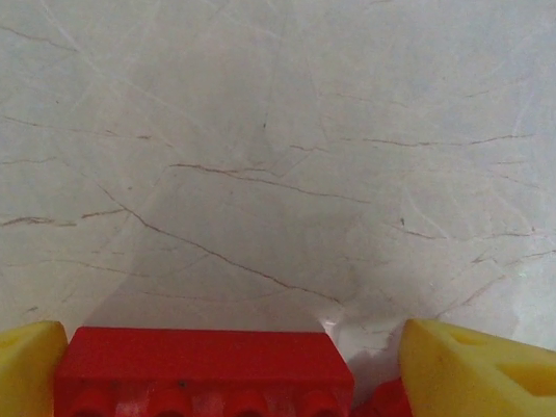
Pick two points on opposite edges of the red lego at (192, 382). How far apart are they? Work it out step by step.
True span ≈ 6.2 cm
Opposite edges: (54, 382), (352, 382)
Span in the image = 352 - 54 = 298 px
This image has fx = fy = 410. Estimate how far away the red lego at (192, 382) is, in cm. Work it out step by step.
Distance = focal length · true span / span in the image = 410 · 6.2 / 298 = 8.5 cm
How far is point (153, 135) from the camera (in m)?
0.092
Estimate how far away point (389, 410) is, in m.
0.108
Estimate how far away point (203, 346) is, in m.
0.094
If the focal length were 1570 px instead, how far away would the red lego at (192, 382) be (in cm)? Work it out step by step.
Distance = focal length · true span / span in the image = 1570 · 6.2 / 298 = 32.7 cm
